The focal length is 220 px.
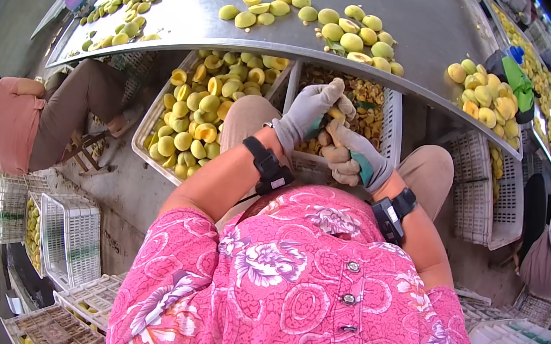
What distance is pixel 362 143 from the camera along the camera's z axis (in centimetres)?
32.6

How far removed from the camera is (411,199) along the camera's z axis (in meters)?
0.309

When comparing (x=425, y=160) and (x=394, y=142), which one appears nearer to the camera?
(x=425, y=160)

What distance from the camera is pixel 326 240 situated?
0.858ft

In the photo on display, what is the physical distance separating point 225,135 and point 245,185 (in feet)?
0.597

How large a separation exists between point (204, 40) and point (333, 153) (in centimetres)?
47.1

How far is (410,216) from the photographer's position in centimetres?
30.5

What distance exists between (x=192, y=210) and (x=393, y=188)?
315 mm

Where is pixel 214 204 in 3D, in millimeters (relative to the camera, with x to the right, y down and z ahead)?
(-92, 48, 313)

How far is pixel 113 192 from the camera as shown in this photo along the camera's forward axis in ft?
3.058

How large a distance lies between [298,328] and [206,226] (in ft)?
0.577

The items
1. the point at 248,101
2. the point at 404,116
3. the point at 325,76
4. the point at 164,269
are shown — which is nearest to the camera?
the point at 164,269

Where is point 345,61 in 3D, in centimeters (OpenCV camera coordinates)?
(15.6, -24.5, 41.8)

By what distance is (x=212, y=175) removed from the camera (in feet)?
1.013

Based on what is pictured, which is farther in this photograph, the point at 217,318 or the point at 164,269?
the point at 164,269

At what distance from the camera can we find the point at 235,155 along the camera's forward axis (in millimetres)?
329

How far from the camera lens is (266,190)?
380 mm

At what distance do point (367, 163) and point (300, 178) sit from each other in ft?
1.761

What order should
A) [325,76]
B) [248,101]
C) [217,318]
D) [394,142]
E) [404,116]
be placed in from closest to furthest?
[217,318] < [248,101] < [394,142] < [325,76] < [404,116]

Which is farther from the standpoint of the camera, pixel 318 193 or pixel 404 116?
pixel 404 116

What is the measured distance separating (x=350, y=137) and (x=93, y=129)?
4.872 ft

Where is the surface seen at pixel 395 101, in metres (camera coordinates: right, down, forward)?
(0.392, -0.233, 0.600)

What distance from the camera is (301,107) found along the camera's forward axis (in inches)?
13.18
